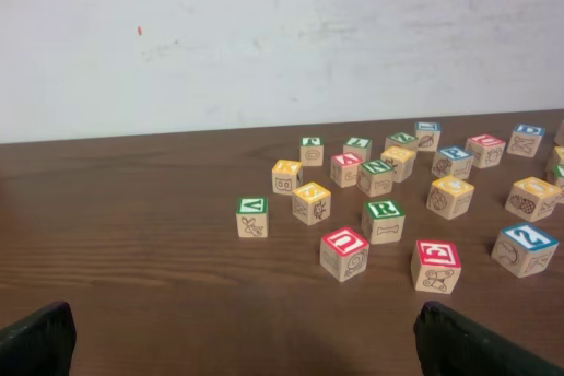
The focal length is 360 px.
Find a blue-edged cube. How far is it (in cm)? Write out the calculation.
Pixel: (525, 246)
Endpoints: (510, 271), (536, 228)
Span in the image = √((536 - 510)² + (271 - 228)²) = 50 px
True span ≈ 4.2 cm
Distance from the camera = focal length · true span / span in the image = 360 · 4.2 / 50 = 30.2 cm
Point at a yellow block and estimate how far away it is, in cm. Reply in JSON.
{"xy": [449, 184], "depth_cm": 36.3}
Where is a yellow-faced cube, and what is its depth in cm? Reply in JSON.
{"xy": [535, 195], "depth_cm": 33.6}
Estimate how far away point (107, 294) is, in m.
0.320
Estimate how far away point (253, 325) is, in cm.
27.9
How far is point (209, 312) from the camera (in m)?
0.294
